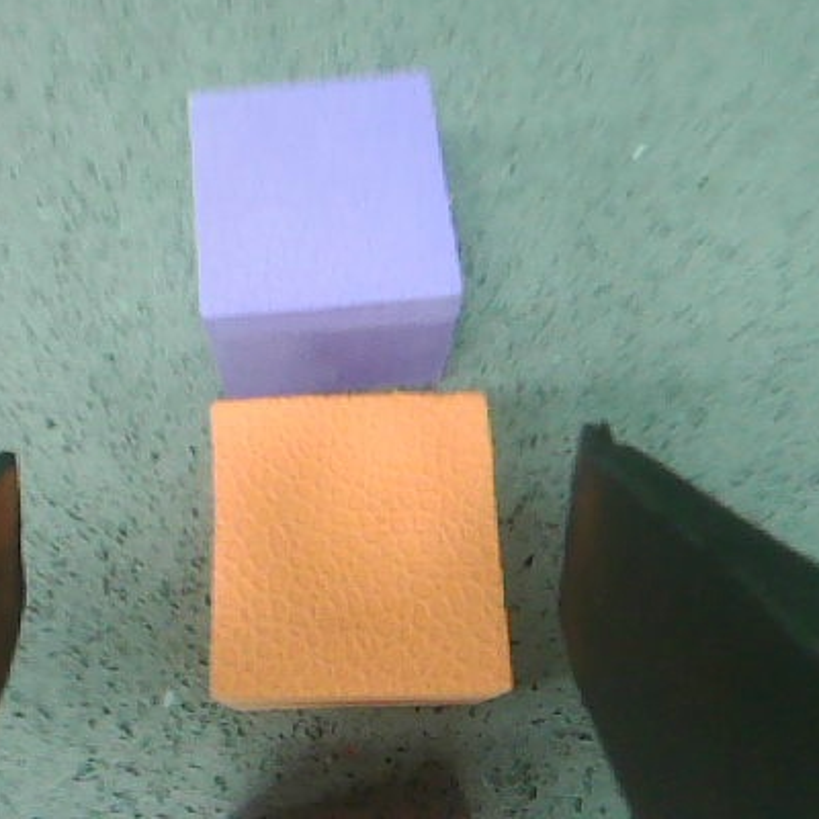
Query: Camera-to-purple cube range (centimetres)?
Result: I'd estimate 23.5 cm.
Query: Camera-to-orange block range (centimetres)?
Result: I'd estimate 20.3 cm.
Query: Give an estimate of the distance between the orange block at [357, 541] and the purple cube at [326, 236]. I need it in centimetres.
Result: I get 7.1 cm.
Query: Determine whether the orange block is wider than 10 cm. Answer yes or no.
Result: no
